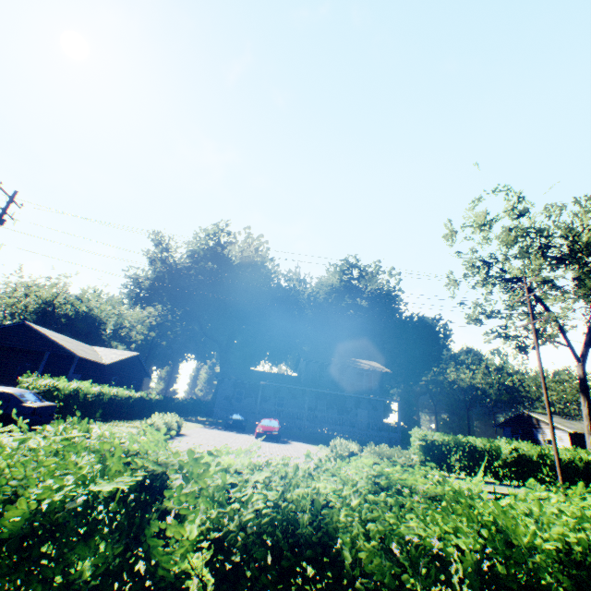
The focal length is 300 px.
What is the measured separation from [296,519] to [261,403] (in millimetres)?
35883

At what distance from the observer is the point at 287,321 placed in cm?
4947

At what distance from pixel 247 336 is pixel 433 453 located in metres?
38.4

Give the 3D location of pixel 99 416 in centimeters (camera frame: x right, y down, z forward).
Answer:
(-1523, 935, 2294)

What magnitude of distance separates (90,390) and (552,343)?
36.3 m

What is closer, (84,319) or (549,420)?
(549,420)

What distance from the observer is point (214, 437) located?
21.1 metres

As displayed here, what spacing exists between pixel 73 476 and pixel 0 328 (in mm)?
33728

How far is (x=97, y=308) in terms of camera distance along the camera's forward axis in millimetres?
59938

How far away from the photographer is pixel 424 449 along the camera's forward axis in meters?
17.3

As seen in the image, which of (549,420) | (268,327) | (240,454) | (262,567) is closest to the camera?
(262,567)

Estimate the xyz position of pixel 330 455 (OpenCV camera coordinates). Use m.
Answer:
(0.30, 1.40, 2.59)

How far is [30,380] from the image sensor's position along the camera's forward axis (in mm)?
16781

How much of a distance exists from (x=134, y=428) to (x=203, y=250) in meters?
37.3

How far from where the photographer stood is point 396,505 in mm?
1802

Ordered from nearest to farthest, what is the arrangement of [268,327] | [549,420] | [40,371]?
[549,420], [40,371], [268,327]

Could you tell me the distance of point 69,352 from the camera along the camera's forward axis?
83.9 ft

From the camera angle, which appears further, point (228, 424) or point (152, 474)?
point (228, 424)

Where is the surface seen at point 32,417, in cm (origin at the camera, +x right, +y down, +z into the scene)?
(-1102, 513, 1240)

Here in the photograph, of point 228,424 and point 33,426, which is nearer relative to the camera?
point 33,426

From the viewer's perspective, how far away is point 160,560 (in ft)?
4.96

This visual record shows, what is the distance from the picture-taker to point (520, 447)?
698 inches

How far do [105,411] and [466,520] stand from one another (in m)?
29.3
